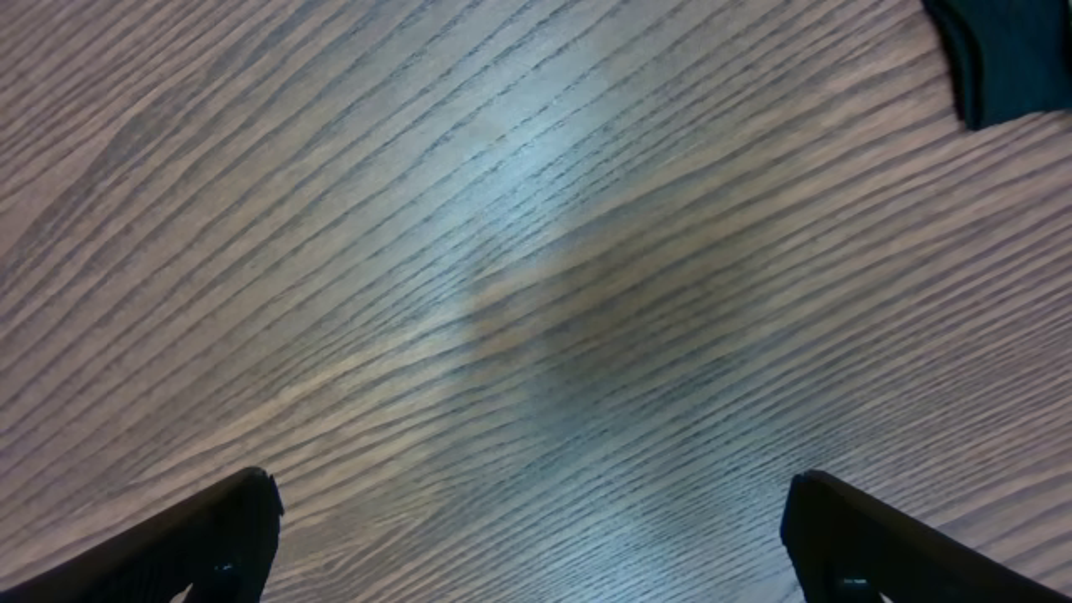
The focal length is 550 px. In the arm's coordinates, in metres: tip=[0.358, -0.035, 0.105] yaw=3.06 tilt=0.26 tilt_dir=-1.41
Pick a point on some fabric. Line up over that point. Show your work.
Fabric: pixel (1007, 36)
Where the gripper would land: (551, 339)
Offset right in the picture ≈ 0.143 m
Offset up in the picture ≈ 0.104 m
Picture right, in the arm's axes = (cos(yaw), sin(yaw)) = (cos(3.06), sin(3.06)) = (-0.997, 0.082)
Picture up, in the arm's axes = (-sin(yaw), cos(yaw)) = (-0.082, -0.997)
Move = offset right × picture right + offset up × picture up = 0.143 × (-0.997, 0.082) + 0.104 × (-0.082, -0.997) = (-0.151, -0.092) m
New position = tip + move = (0.358, -0.035) + (-0.151, -0.092) = (0.207, -0.127) m
Length of the move = √((-0.151)² + (-0.092)²) = 0.177 m
Lined up already (within 0.02 m)? 0.177 ≥ 0.02, so no
